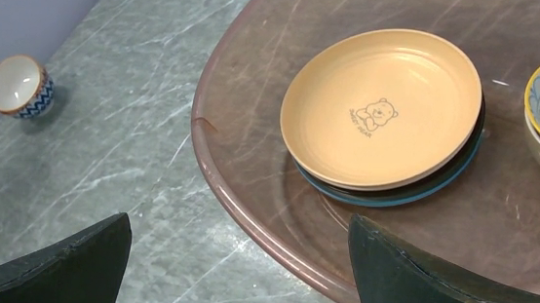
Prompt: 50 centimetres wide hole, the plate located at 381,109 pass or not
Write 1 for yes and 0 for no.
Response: 1

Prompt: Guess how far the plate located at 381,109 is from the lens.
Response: about 41.2 centimetres

